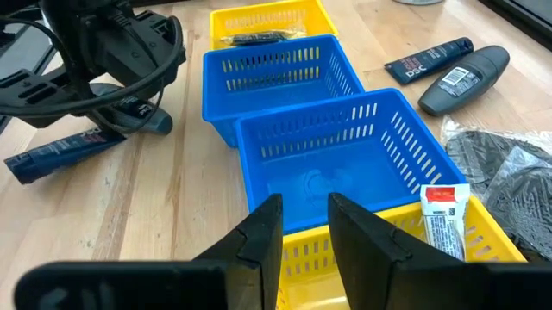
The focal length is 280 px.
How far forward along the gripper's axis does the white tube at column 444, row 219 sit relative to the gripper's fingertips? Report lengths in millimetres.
53
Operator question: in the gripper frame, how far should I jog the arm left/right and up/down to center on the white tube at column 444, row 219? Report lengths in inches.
3.7 to the right / 1.6 down
